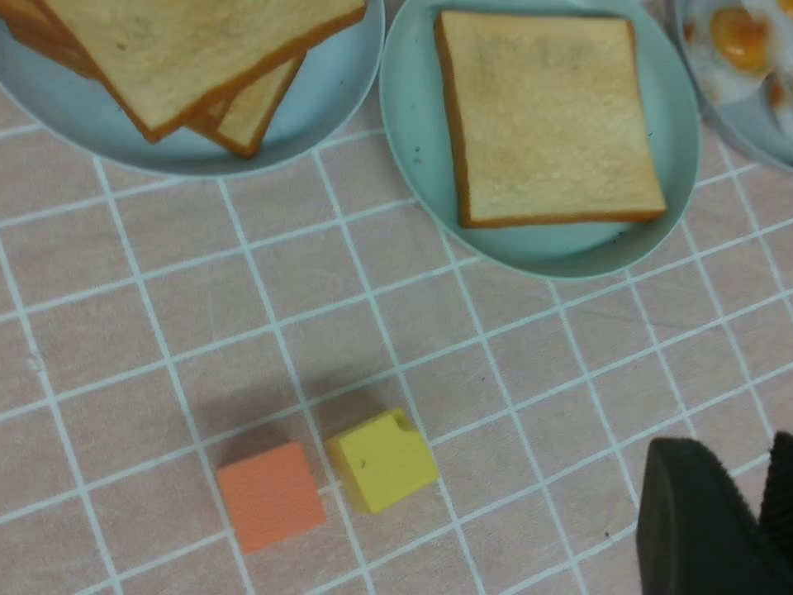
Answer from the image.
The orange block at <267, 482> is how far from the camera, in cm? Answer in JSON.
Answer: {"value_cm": 31.5}
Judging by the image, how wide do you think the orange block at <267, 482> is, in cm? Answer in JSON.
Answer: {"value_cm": 3.7}
